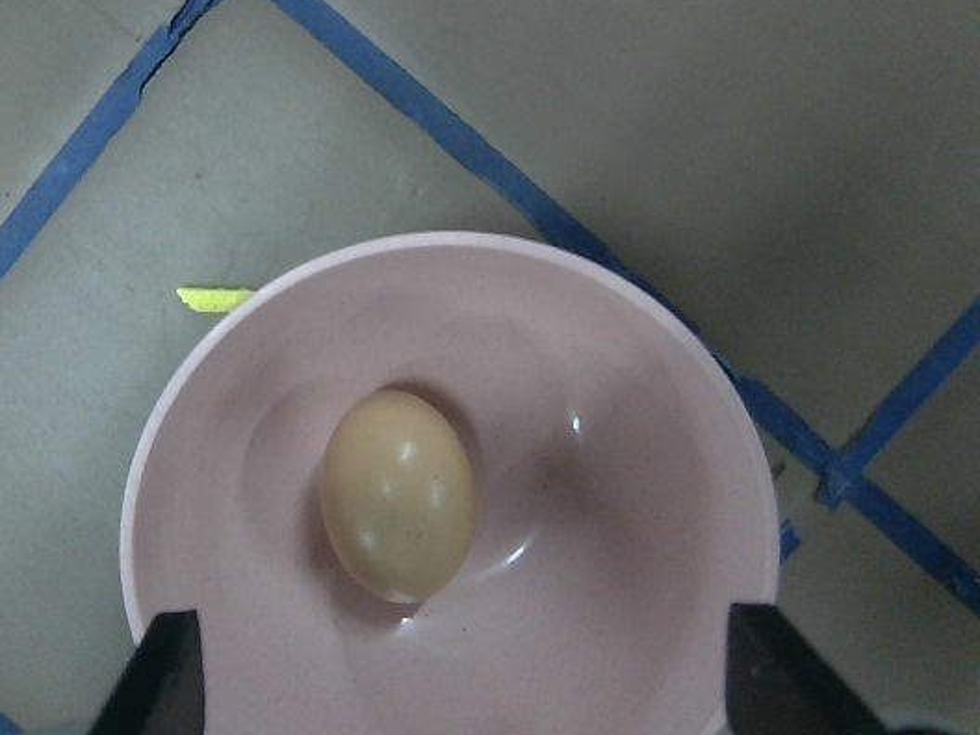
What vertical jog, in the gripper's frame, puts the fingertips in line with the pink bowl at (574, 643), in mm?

38 mm down.

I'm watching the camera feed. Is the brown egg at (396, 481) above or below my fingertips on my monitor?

Above.

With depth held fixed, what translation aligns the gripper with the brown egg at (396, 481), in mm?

11 mm to the left; 8 mm up.

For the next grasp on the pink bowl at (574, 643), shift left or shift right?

Right.

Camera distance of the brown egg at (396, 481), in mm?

Approximately 227 mm.

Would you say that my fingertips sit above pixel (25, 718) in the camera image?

Yes.

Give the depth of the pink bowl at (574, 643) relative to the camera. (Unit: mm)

Approximately 234 mm.

